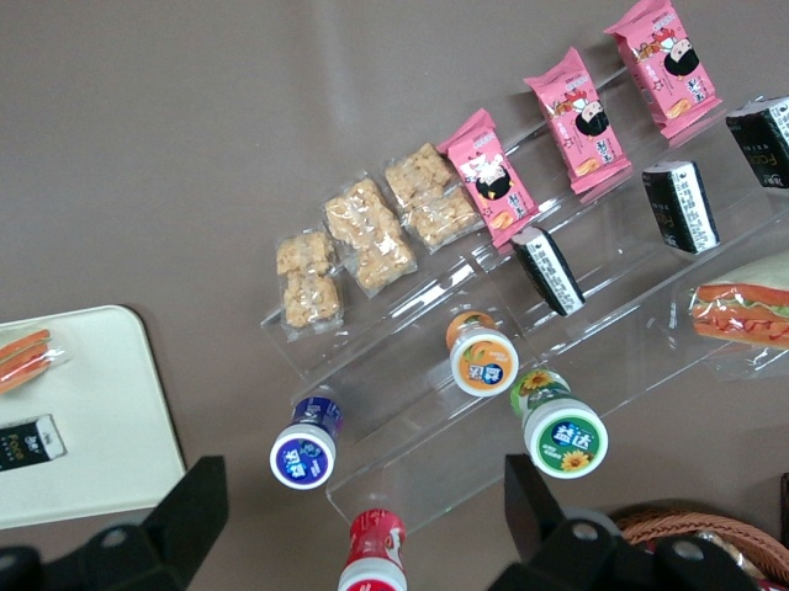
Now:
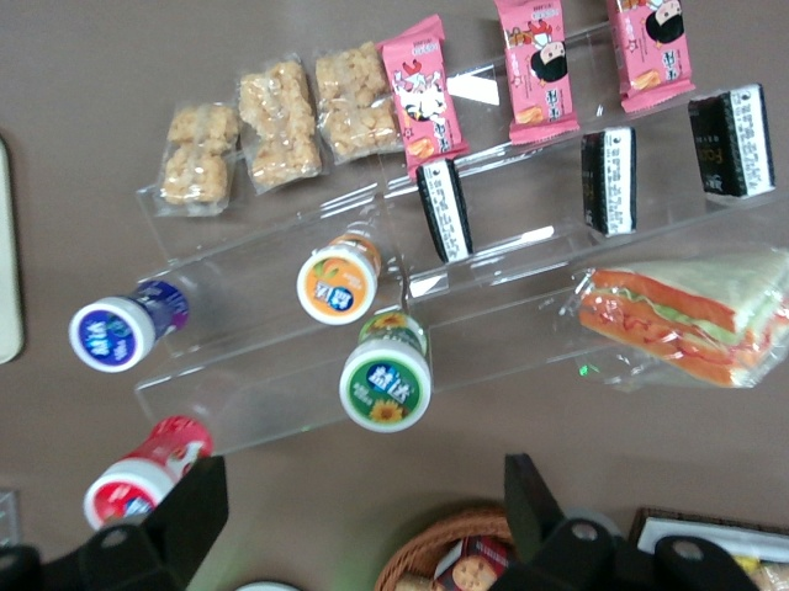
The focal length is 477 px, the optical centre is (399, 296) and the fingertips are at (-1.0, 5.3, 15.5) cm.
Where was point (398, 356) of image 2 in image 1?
[574, 412]
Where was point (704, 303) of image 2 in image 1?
out of view
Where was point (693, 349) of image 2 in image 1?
out of view
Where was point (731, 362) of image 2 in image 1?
out of view
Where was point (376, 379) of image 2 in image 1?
[560, 436]
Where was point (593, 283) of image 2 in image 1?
[702, 299]
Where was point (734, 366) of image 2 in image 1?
out of view
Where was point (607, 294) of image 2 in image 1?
[718, 306]
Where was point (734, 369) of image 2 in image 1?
out of view
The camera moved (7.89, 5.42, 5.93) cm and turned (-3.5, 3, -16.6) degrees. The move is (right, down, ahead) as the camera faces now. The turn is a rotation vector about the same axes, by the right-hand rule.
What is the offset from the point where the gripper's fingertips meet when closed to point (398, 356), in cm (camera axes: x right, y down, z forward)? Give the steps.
Same point in image 1: (574, 412)
Lens distortion: small
With the camera's turn undone = (574, 412) rotated by (3.5, -3, 16.6) degrees = (509, 420)
Shift in x = 509 − 398 = 111 px
Pixels from centre = 509 − 399 = 110 px
Depth = (focal length × move right − pixels from centre × move ahead) ÷ shift = (477 × 7.89 − 110 × 5.93) ÷ 111 = (3763.53 − 652.3) ÷ 111 = 3111.23 ÷ 111 = 28.0 cm
Right of the camera = (x − centre x) × depth ÷ focal length = (398 − 399) × 28.0 ÷ 477 = -0.1 cm
Down from the camera = (y − centre y) × depth ÷ focal length = (356 − 296) × 28.0 ÷ 477 = 3.5 cm
Offset = (right, down, depth) − fingertips = (-0.1, 3.5, 28.0) − (-1.0, 5.3, 15.5) = (0.9, -1.8, 12.5) cm
Between the fingers? no
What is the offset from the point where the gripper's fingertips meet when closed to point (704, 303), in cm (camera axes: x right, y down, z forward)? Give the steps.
Same point in image 1: out of view, so can't triangulate
Depth by eye ≈ 26.6 cm
Right of the camera ≈ 17.2 cm
Down from the camera ≈ 0.4 cm
Offset = (right, down, depth) − fingertips = (17.2, 0.4, 26.6) − (-1.0, 5.3, 15.5) = (18.2, -4.9, 11.1) cm
Between the fingers? no
